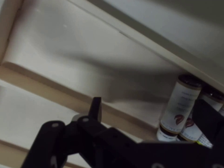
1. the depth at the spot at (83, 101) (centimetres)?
17.6 cm
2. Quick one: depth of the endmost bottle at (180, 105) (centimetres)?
16.6 cm
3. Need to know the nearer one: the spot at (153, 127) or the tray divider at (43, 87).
the tray divider at (43, 87)
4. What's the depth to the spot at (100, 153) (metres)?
0.097 m
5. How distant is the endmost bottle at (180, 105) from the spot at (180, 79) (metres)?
0.026 m
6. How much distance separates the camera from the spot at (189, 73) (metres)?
0.169 m
